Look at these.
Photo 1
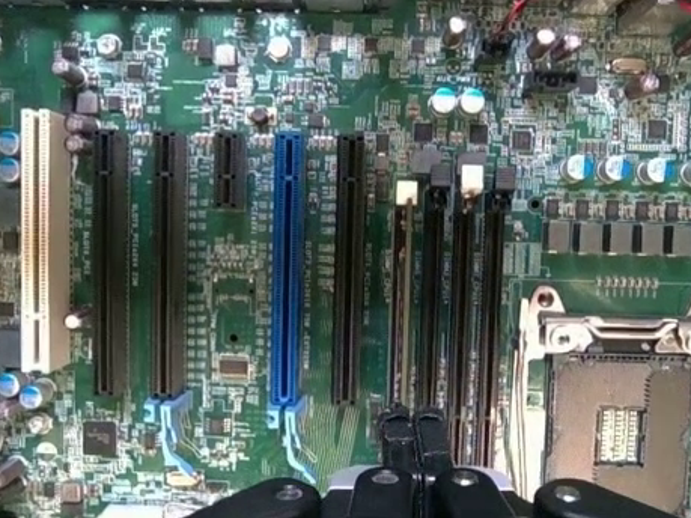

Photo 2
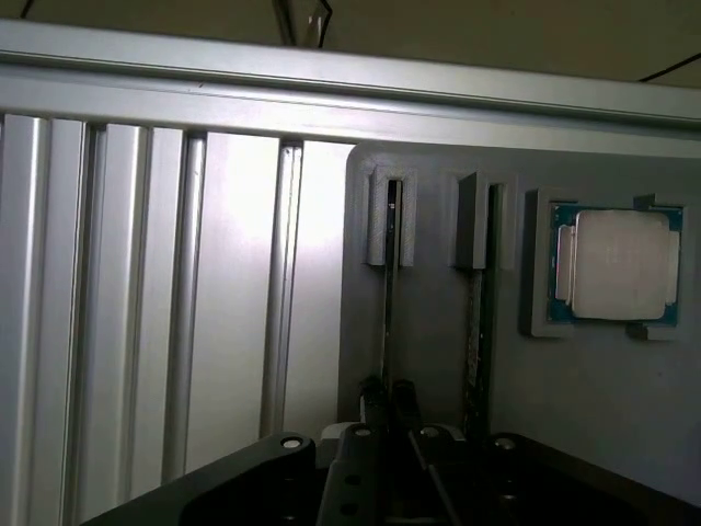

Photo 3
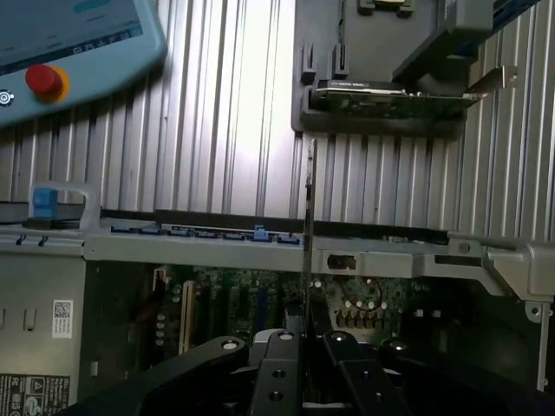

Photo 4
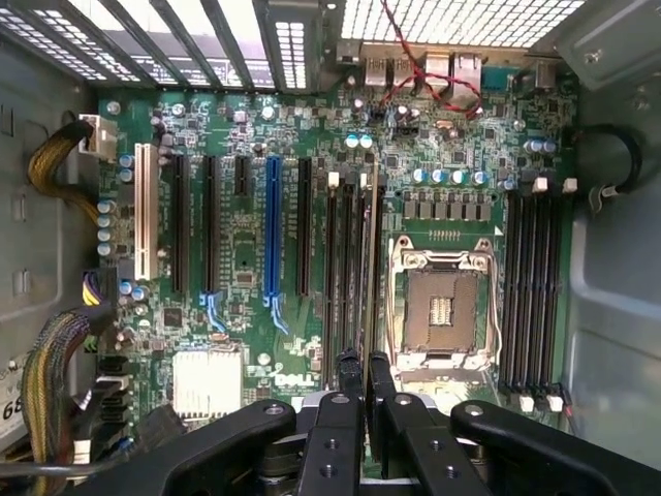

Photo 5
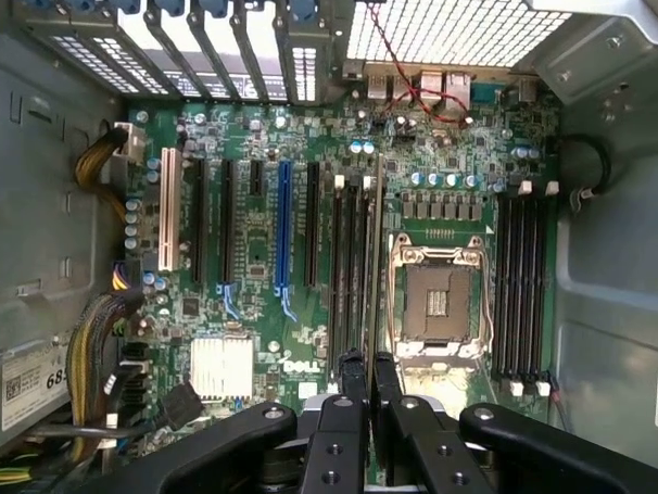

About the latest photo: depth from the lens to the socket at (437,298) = 0.317 m
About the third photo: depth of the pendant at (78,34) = 0.353 m
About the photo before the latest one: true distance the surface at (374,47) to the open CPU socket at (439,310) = 0.173 m
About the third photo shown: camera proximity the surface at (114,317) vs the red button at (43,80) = the surface at (114,317)
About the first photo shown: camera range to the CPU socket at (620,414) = 0.200 m
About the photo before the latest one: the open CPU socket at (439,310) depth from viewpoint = 0.279 m
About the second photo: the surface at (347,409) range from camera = 0.176 m
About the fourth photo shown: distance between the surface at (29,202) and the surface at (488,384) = 0.302 m
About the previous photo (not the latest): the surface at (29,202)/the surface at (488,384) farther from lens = the surface at (488,384)
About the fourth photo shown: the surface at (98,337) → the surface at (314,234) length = 0.146 m
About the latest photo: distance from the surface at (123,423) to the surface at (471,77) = 0.333 m
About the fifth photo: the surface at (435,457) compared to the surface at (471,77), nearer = the surface at (435,457)
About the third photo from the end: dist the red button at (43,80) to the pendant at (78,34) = 0.063 m
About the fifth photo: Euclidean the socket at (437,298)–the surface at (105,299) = 0.220 m
